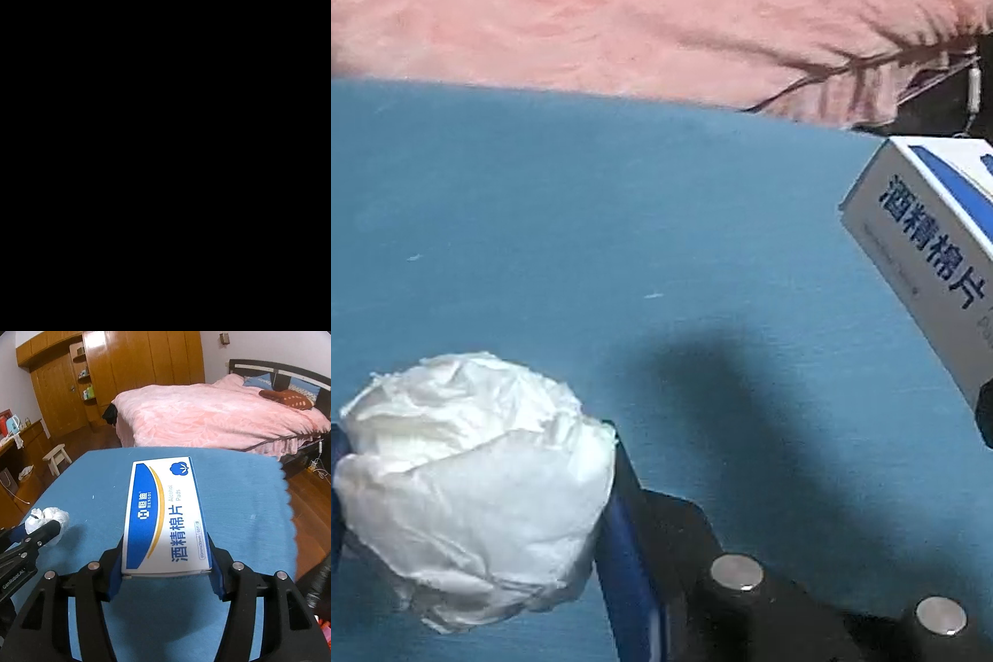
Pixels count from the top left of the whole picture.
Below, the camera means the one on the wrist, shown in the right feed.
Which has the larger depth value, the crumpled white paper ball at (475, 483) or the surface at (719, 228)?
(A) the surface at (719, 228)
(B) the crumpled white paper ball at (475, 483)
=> (A)
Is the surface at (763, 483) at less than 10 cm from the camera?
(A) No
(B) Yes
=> (A)
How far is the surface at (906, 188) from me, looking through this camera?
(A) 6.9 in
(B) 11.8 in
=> (A)
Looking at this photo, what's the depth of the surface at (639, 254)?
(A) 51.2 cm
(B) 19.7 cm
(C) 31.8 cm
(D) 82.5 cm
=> (C)
